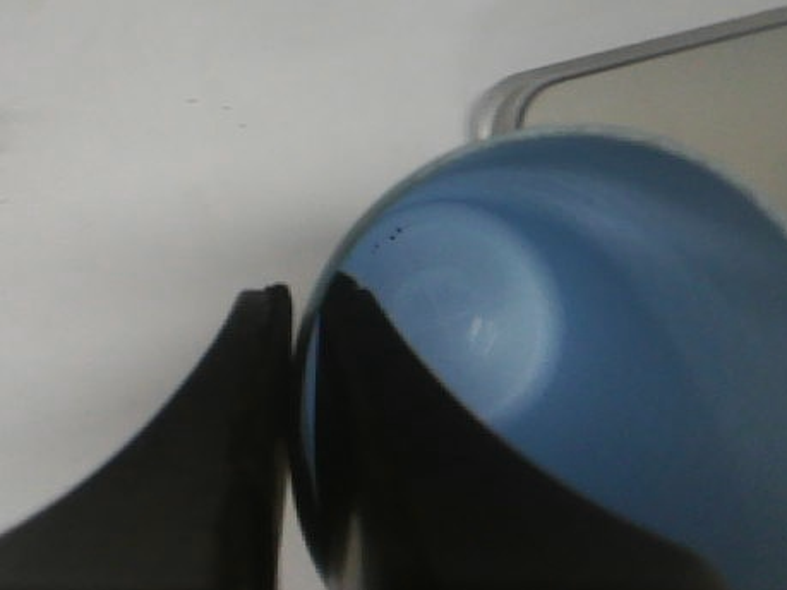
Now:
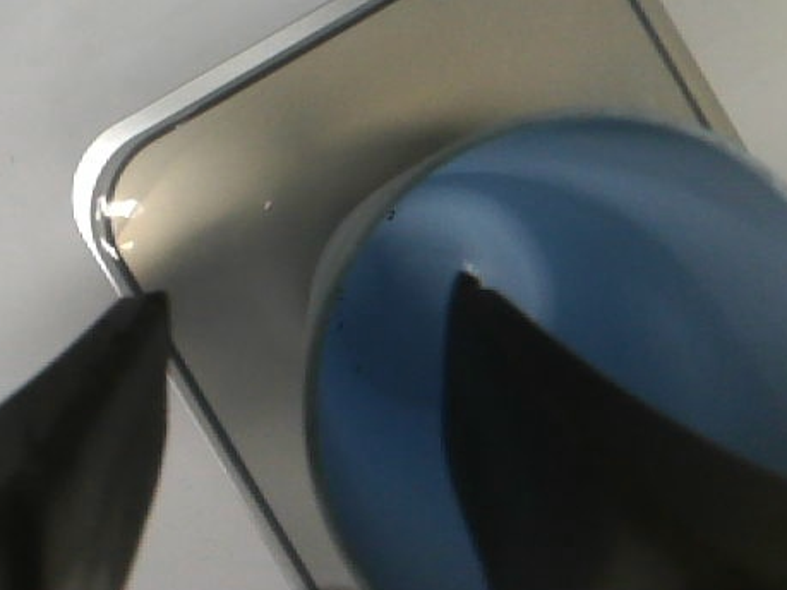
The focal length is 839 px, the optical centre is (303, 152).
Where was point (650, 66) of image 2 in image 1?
out of view
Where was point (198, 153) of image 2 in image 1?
[581, 96]
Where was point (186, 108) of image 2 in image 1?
[578, 68]
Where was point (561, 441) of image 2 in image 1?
on the gripper
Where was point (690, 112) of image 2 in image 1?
out of view
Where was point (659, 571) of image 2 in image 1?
on the gripper
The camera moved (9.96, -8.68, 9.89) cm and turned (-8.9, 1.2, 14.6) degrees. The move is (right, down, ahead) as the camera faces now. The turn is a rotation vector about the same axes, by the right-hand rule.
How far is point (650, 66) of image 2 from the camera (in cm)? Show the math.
Same point in image 1: out of view, so can't triangulate
Depth ≈ 19.5 cm
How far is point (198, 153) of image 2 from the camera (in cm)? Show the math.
Same point in image 1: (581, 96)
Lens distortion: small
Without the rotation = (581, 96) rotated by (8.9, -1.2, -14.6) degrees = (529, -104)
Parallax in x = 529 - 198 = 331 px
Pixels from centre = 529 - 303 = 226 px
Depth = (focal length × move right - pixels from centre × move ahead) / parallax = (839 × 9.96 - 226 × 9.89) / 331 = (8356.44 - 2235.14) / 331 = 6121.3 / 331 = 18.5 cm
